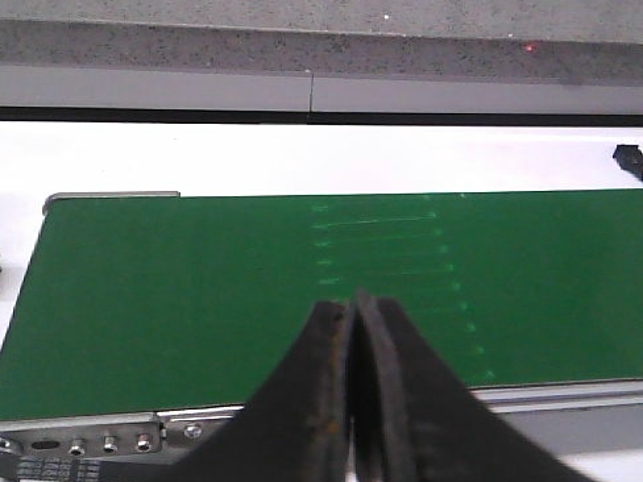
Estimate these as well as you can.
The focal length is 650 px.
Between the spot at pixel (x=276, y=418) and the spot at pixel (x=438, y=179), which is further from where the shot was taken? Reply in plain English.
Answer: Probably the spot at pixel (x=438, y=179).
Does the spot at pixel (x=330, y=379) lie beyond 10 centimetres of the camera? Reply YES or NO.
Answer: NO
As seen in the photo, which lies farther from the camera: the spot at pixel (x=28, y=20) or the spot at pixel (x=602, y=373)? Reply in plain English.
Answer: The spot at pixel (x=28, y=20) sits farther back.
